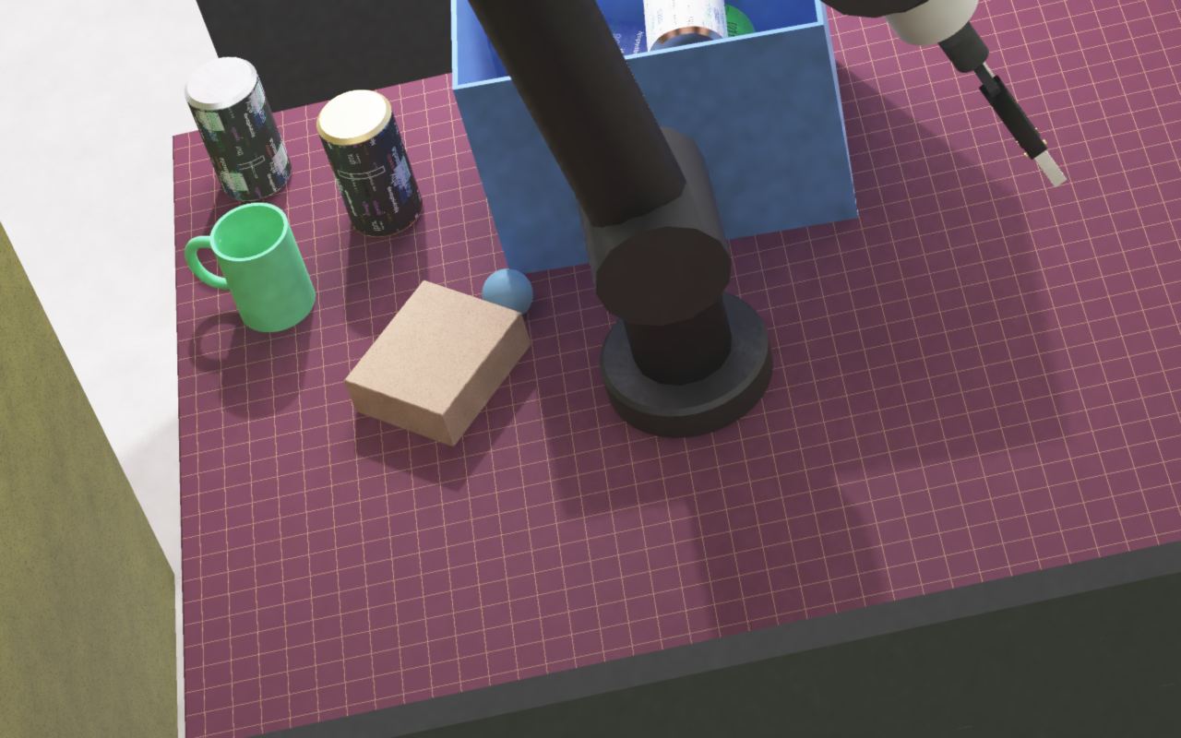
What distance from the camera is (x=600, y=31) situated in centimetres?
206.5

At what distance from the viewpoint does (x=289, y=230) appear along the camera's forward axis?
244.9 cm

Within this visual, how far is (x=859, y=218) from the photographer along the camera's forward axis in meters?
2.447

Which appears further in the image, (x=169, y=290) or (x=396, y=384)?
(x=169, y=290)

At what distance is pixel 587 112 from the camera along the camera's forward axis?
2.088 m

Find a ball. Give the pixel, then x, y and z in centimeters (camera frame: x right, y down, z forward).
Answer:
(508, 290), at (-6.8, -6.6, 241.7)

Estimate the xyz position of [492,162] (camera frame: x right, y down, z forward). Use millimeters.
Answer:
(-81, -169, 2382)

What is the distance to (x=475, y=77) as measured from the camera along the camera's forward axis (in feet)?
7.985

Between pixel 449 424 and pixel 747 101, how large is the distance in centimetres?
35.6

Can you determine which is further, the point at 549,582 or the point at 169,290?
the point at 169,290

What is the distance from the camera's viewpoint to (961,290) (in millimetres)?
2371

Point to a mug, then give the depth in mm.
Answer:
(257, 267), 2434 mm

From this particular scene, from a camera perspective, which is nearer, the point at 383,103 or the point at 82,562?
the point at 383,103

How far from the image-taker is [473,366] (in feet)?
7.754

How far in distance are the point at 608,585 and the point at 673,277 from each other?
24.5 centimetres

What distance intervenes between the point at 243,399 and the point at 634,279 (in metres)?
0.422

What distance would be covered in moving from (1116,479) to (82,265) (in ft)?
5.488

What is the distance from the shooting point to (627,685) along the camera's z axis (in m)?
1.533

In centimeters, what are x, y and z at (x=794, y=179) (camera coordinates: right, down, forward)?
(17.0, -15.8, 241.1)
